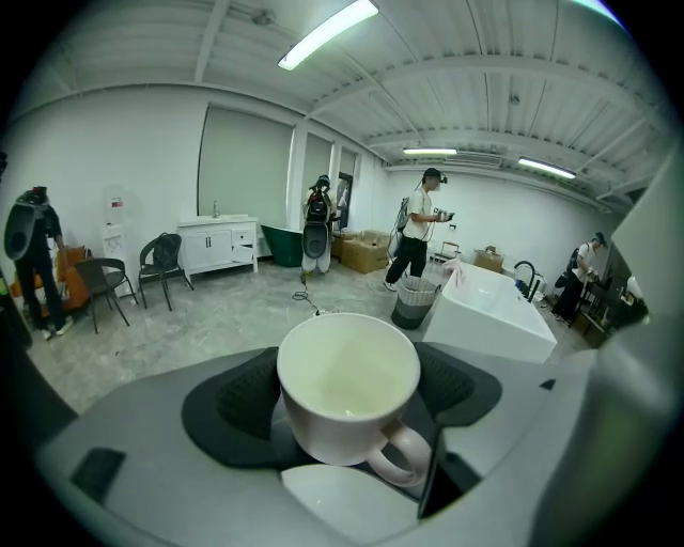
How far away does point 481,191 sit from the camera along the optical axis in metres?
3.17

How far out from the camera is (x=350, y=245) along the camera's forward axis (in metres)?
2.84

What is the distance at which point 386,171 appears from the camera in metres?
4.62

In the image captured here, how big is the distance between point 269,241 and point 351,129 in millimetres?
3054

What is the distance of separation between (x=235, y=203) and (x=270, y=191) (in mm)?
670

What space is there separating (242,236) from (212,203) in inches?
33.45

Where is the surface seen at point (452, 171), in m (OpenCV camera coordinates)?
(2.969, -2.709, 3.502)

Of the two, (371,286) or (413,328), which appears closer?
(413,328)

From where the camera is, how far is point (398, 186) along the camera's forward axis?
460.2 centimetres

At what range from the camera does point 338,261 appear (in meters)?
3.23

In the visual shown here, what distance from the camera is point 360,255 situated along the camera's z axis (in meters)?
2.73

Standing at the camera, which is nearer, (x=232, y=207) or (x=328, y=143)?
(x=232, y=207)

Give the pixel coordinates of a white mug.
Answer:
[346,394]

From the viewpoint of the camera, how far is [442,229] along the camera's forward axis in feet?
13.30

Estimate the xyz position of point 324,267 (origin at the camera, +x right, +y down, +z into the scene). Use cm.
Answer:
(-29.0, -4.4, 241.1)

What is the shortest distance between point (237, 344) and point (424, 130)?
4.42 meters

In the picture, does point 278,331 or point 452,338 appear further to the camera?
point 278,331

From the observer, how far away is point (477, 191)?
324.1 cm
